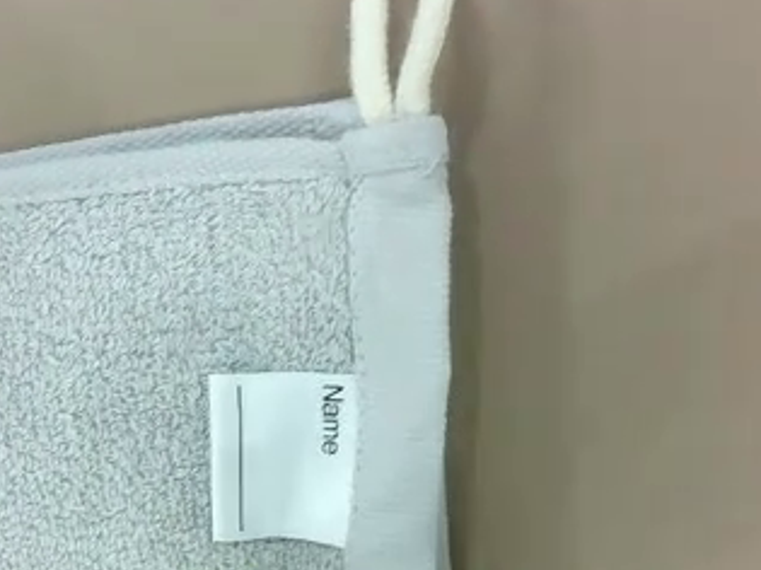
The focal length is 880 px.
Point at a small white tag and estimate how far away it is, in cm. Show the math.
Location: (283, 428)
Edges: (282, 373), (282, 537)
Size in pixels = 537 - 373 = 164 px
Real size ≈ 3.1 cm
Distance from the camera = focal length × real size / size in pixels = 880 × 3.1 / 164 = 16.6 cm
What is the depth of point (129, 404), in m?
0.163
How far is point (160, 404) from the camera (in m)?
0.162
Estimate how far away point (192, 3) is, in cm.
14.6
